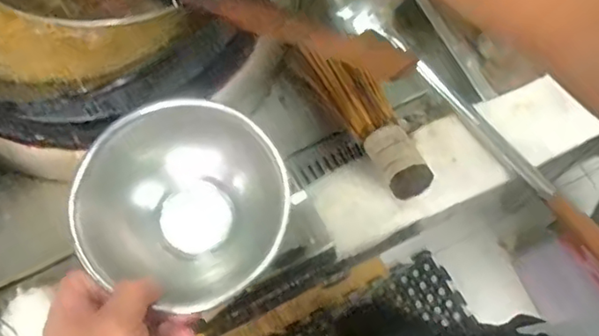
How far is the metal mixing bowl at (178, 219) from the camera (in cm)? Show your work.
Opposite edges: (67, 208), (290, 208)
True size ≈ 16.5 cm
Size in the image = 290 − 67 = 223 px
Focal length ≈ 590 px
Distance = focal length × true size / size in the image = 590 × 16.5 / 223 = 43.7 cm
